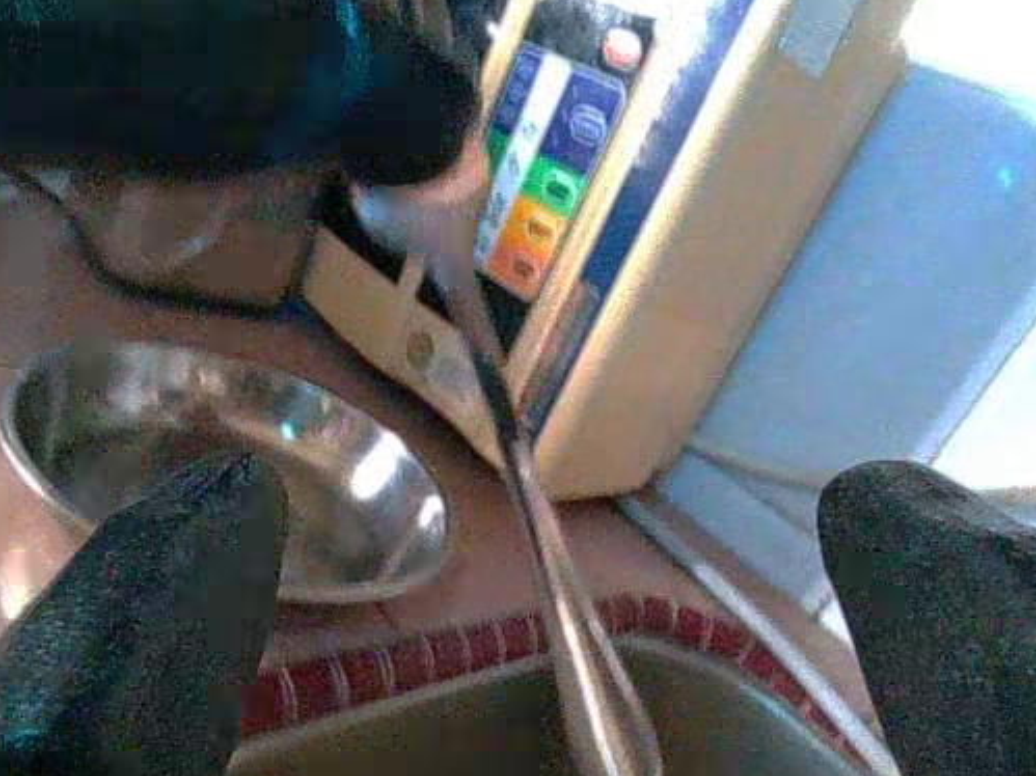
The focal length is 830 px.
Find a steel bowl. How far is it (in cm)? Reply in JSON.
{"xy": [102, 416], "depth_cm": 32.1}
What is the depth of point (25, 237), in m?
0.46
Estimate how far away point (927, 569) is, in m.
0.08
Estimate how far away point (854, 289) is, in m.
0.44
